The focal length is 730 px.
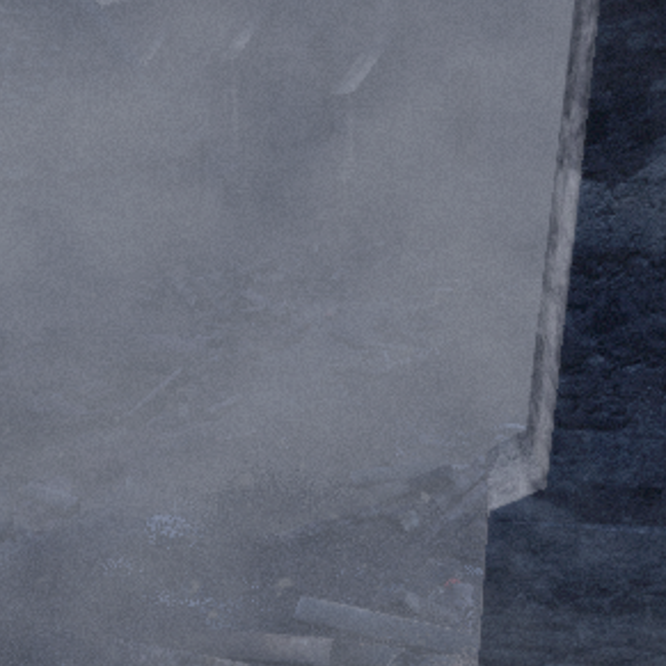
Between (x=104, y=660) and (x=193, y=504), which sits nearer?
(x=104, y=660)

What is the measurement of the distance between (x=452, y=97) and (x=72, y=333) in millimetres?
10593

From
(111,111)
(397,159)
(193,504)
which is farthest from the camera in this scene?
(397,159)

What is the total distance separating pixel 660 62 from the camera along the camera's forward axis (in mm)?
2726

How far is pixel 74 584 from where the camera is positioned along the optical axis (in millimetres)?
5504

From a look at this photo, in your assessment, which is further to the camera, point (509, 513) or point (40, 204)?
point (40, 204)

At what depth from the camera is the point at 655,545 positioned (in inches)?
125

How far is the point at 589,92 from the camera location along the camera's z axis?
2.78 meters

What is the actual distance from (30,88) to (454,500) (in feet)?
44.9

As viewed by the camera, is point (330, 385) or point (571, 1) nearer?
point (330, 385)

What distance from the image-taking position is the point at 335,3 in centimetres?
1900

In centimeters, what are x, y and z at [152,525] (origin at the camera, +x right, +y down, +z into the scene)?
(-184, 196, 707)

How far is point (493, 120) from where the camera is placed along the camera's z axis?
1717 cm

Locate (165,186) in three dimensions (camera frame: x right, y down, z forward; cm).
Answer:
(-386, -324, 1668)

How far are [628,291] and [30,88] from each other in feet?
52.6

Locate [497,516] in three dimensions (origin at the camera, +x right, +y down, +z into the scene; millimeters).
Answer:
(680, 798, 3229)

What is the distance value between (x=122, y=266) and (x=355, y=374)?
8028 mm

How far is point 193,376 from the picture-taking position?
10994 millimetres

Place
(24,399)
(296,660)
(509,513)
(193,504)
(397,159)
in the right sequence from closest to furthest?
(509,513) → (296,660) → (193,504) → (24,399) → (397,159)

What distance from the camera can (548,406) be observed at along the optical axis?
10.5 ft

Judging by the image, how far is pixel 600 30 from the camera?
272cm

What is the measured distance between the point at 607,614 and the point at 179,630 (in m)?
3.18

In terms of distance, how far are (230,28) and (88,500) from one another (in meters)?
17.5
